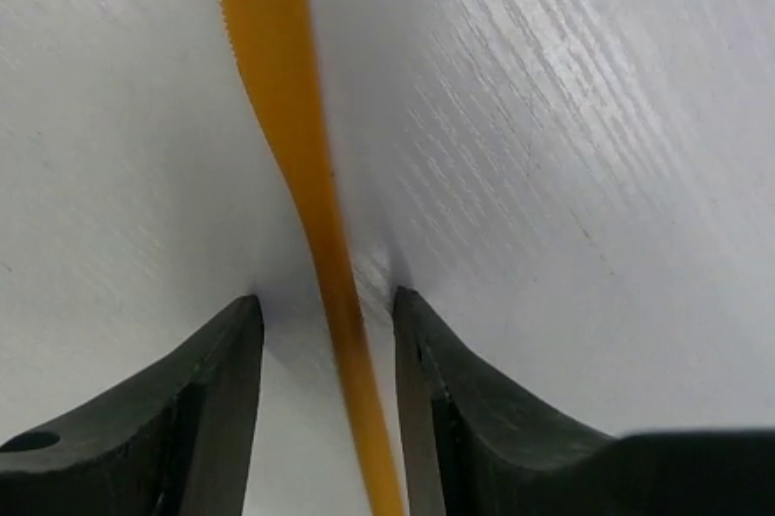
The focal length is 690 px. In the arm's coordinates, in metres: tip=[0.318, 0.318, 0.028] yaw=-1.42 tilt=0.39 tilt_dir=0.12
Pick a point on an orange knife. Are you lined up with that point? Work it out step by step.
Orange knife: at (279, 55)
Where the gripper would land: (327, 306)
Error right in the image ≈ -0.007 m
Error up in the image ≈ 0.057 m
Image right, in the arm's axes = (cos(yaw), sin(yaw)) = (cos(-1.42), sin(-1.42)) = (0.150, -0.989)
Image up, in the arm's axes = (-sin(yaw), cos(yaw)) = (0.989, 0.150)
Move = error right × image right + error up × image up = -0.007 × (0.150, -0.989) + 0.057 × (0.989, 0.150) = (0.055, 0.015) m
Goal = tip + move = (0.318, 0.318) + (0.055, 0.015) = (0.373, 0.333) m
Distance to move = √(0.055² + 0.015²) = 0.057 m
Lined up (within 0.02 m)? 0.057 ≥ 0.02, so no
